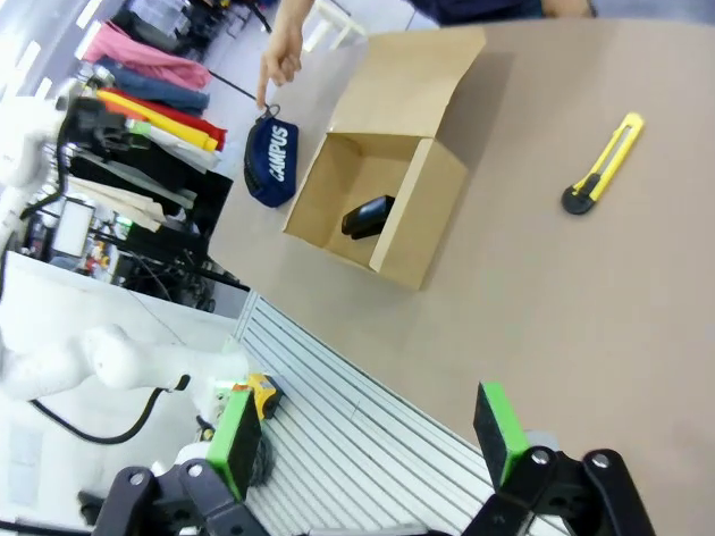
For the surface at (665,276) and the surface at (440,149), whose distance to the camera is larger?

surface at (440,149)

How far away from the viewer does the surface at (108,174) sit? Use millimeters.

1713

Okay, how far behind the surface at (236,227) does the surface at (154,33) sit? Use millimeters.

697

